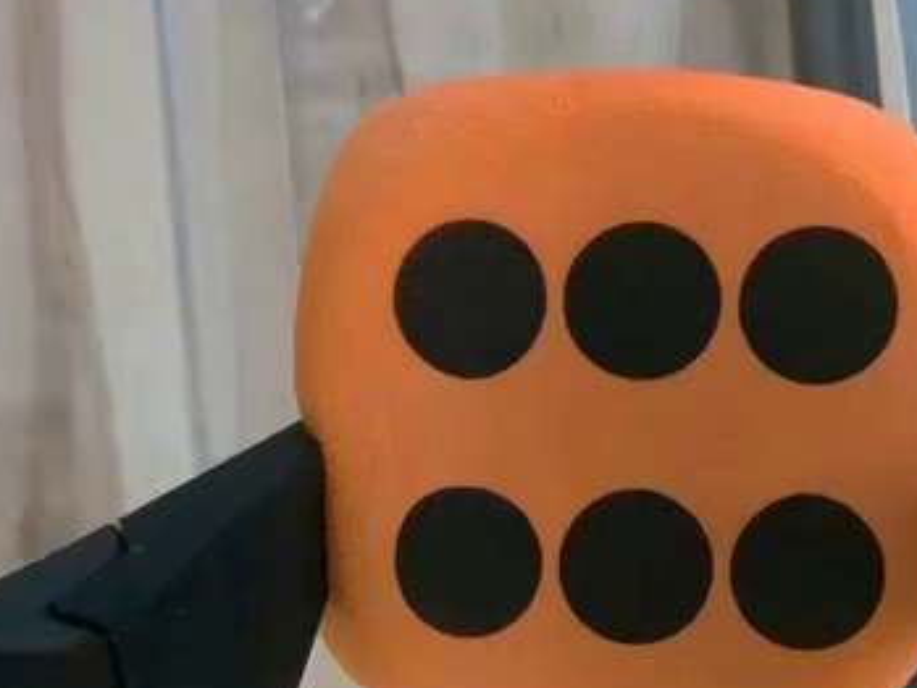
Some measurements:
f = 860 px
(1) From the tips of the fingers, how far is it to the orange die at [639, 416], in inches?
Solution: 0.8
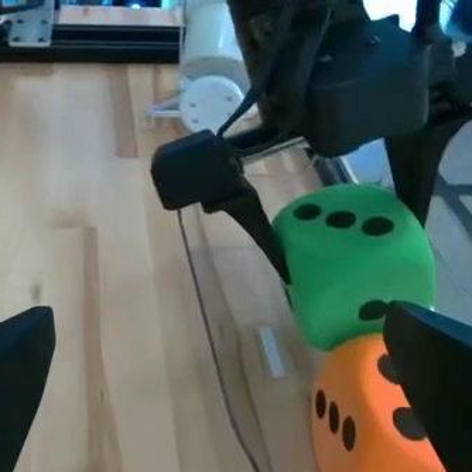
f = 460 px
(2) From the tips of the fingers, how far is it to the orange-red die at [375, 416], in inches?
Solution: 6.0
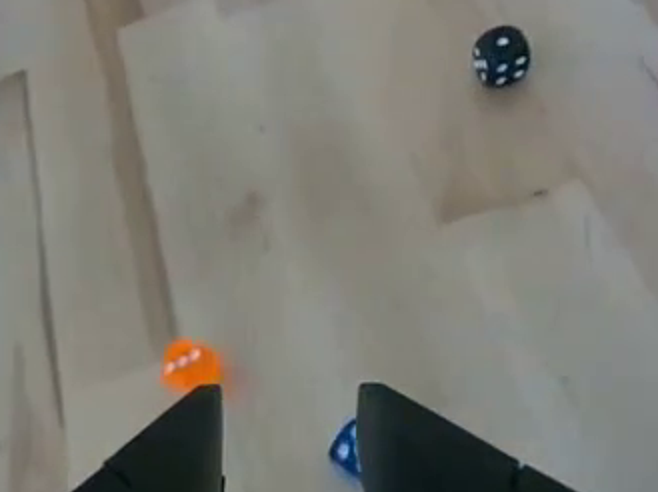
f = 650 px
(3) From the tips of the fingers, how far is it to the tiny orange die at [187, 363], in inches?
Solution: 3.2
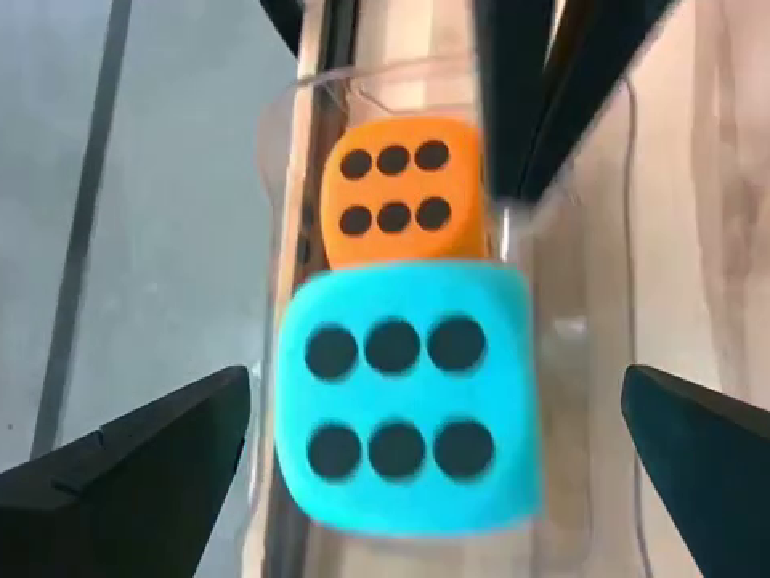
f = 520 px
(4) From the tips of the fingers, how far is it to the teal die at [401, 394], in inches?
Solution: 1.6
